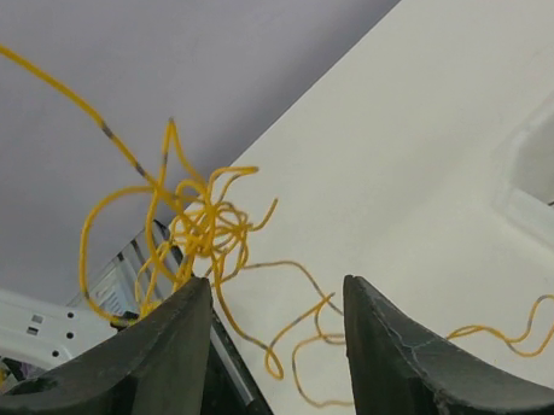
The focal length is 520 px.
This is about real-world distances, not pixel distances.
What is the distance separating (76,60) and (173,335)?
0.622 m

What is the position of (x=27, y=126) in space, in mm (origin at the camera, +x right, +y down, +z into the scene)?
(-311, -101, 652)

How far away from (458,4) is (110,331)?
0.579 metres

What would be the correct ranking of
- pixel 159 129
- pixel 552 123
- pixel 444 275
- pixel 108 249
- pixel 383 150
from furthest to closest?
pixel 108 249 → pixel 159 129 → pixel 383 150 → pixel 444 275 → pixel 552 123

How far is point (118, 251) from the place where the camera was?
80.3 centimetres

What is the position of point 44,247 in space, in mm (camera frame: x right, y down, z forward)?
(-333, 58, 744)

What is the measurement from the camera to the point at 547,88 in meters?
0.538

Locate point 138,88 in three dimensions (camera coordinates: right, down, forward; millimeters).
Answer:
(-182, -156, 692)

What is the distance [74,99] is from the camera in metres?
0.661

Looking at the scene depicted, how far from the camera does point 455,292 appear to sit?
1.553ft

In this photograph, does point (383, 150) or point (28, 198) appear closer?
point (383, 150)

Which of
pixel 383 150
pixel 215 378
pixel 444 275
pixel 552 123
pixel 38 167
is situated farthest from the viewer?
pixel 38 167

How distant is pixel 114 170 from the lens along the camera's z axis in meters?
0.734

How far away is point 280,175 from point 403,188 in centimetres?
18.3

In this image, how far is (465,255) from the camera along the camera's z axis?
488 mm

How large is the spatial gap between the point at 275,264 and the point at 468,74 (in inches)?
12.41

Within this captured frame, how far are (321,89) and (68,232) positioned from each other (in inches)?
16.37

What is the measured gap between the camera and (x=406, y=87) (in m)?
0.652

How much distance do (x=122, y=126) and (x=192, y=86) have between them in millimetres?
109

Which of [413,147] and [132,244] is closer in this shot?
[413,147]

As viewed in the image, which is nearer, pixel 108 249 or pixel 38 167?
pixel 38 167

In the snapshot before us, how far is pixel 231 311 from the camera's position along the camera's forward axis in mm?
611

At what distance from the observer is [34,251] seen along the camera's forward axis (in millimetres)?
740
